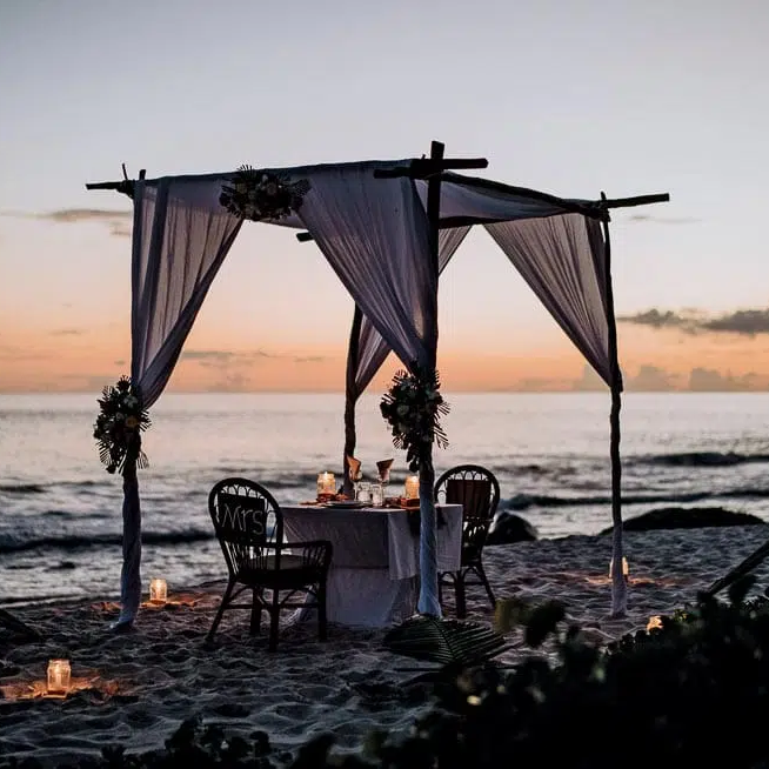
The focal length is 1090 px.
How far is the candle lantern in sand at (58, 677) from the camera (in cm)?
537.9
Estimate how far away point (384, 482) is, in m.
7.594
